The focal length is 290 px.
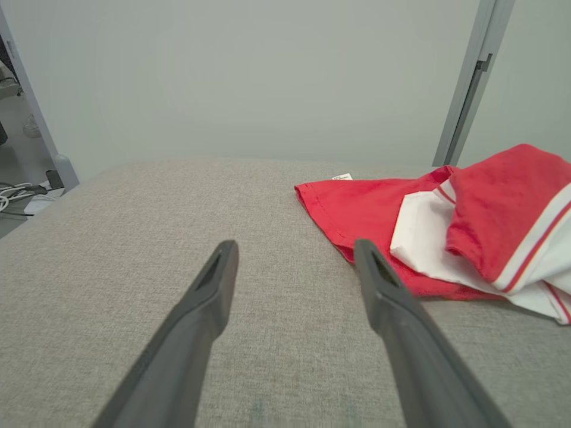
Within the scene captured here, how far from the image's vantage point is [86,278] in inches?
9.27

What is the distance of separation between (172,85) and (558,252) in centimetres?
73.2

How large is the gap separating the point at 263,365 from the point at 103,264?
16.6 cm

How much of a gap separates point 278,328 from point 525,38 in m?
0.76

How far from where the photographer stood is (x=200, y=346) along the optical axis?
0.07m

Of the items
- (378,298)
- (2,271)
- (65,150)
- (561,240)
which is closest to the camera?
(378,298)

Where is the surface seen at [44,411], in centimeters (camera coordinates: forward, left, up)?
(15.7, 13.4, -10.9)

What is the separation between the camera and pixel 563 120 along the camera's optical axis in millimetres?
625

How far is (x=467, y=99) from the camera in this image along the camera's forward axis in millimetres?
641

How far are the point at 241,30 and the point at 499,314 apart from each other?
652 mm

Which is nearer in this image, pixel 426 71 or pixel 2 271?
pixel 2 271

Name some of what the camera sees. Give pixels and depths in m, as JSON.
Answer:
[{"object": "garment", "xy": [482, 231], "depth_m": 0.193}]

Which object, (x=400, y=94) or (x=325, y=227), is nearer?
(x=325, y=227)

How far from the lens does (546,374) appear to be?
0.516 ft

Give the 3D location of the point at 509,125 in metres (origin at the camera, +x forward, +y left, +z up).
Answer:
(0.652, -0.529, 0.211)

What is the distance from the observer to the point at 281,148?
73.3 cm

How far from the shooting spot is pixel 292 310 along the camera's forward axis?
20.1 centimetres

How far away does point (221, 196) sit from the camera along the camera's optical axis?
34.0 centimetres
